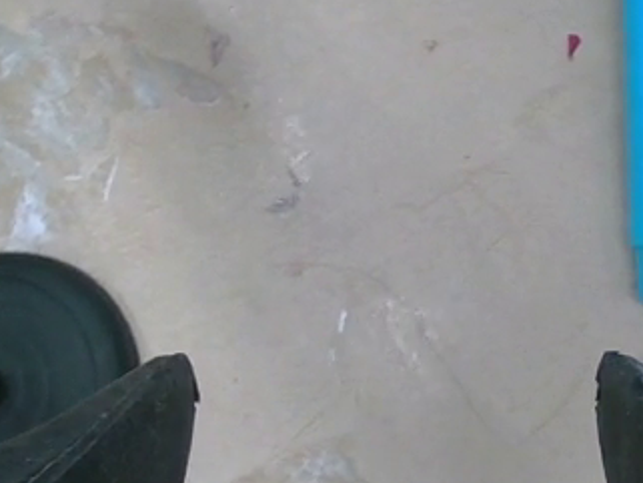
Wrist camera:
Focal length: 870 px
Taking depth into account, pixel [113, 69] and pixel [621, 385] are 11.7 inches apart.
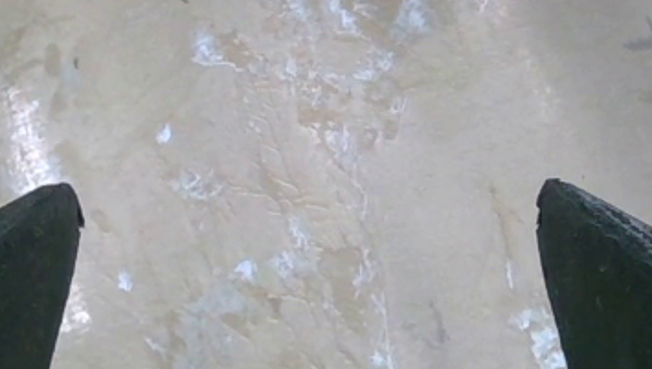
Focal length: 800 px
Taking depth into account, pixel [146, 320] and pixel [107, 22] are 6.0 inches apart.
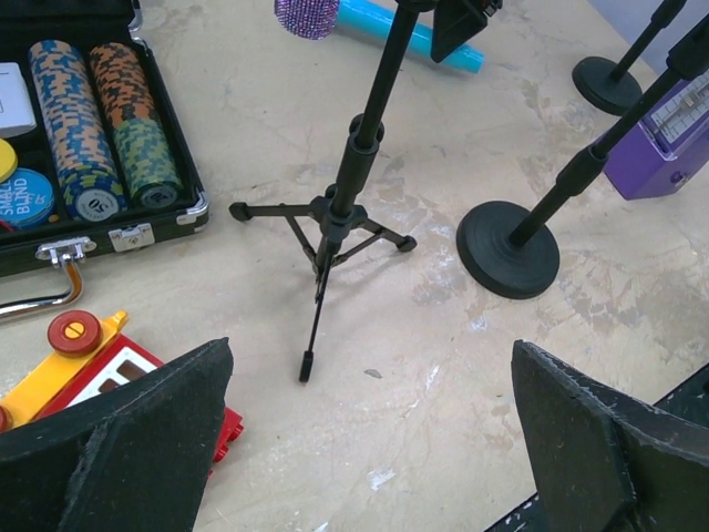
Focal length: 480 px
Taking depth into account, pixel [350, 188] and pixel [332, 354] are 5.7 inches apart.
